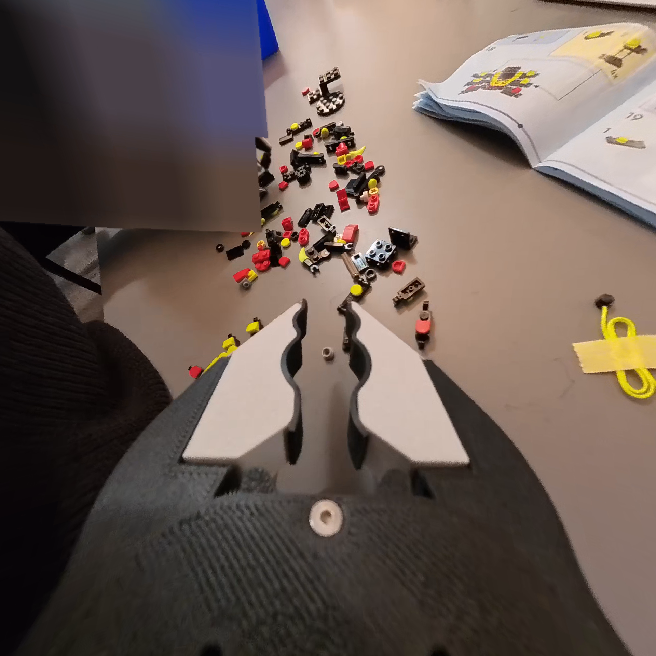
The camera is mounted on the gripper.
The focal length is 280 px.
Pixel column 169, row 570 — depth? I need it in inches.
1.7
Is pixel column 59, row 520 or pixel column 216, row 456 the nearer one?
pixel column 216, row 456
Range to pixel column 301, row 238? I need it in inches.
9.0
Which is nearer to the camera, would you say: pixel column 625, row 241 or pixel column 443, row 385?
pixel column 443, row 385
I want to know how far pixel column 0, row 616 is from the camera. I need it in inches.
4.9
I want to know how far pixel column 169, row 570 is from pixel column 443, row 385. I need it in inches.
2.9
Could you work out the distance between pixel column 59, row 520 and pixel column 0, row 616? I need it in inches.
1.4
